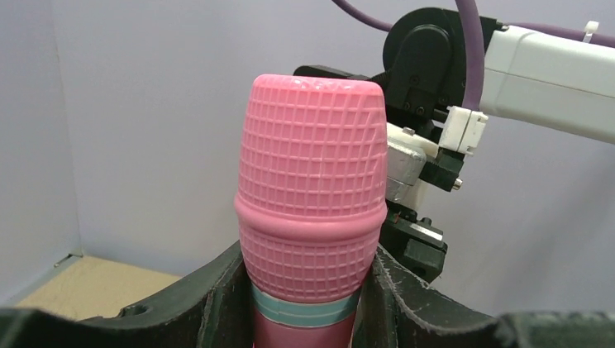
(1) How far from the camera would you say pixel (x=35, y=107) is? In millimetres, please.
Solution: 572
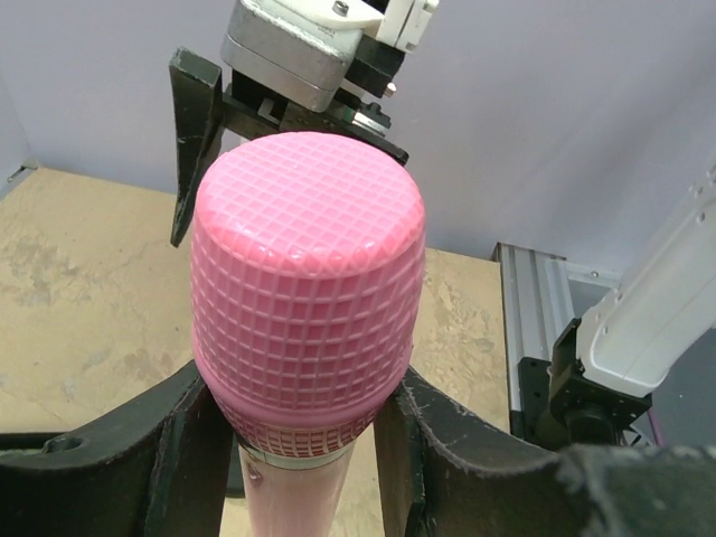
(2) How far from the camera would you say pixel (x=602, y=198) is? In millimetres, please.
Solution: 630
